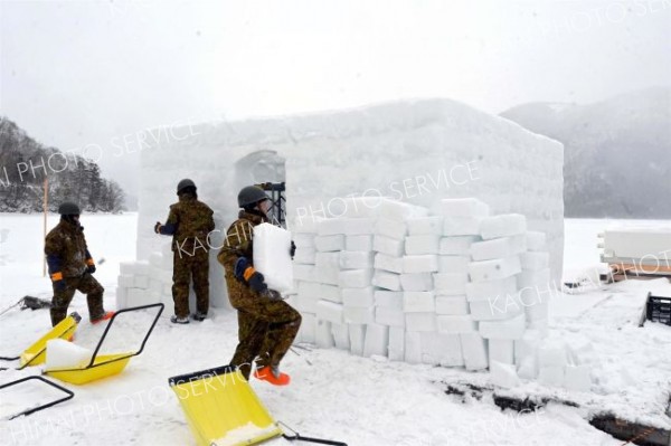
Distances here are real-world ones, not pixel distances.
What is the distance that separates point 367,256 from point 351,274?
9.1 inches

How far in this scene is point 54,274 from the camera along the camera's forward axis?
571 centimetres

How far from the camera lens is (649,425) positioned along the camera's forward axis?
321cm

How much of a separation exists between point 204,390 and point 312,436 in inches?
30.1

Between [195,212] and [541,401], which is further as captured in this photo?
[195,212]

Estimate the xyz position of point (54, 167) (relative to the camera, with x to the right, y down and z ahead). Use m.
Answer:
(-6.10, -1.21, 10.41)

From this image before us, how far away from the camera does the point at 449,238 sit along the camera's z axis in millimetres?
4285

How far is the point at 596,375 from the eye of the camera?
3.85m

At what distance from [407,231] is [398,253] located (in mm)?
215

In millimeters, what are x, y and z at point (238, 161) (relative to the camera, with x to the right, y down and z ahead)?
(-1349, -858, 6691)

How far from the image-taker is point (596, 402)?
3.47 m

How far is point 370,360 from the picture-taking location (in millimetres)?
4500

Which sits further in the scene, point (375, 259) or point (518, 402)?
point (375, 259)

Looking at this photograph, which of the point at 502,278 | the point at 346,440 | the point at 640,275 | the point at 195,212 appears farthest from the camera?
the point at 640,275

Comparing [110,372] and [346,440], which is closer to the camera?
[346,440]

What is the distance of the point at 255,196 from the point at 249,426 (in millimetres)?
1654

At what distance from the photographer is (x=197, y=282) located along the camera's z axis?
614 cm

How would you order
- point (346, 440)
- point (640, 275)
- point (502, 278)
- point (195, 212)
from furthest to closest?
1. point (640, 275)
2. point (195, 212)
3. point (502, 278)
4. point (346, 440)

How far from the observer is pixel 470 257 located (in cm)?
423

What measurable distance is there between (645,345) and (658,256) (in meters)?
7.28

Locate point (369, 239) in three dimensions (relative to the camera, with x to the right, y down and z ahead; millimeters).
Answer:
(333, 164, 4688)

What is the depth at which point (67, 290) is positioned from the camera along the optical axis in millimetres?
5840

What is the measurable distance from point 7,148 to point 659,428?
11305 millimetres
